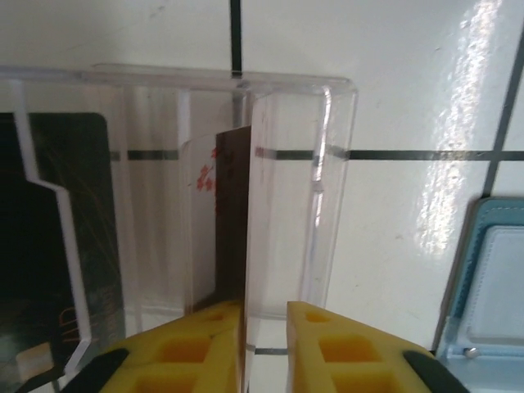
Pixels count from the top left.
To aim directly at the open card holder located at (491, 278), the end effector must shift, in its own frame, down.
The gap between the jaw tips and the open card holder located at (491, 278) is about 11.0 centimeters.
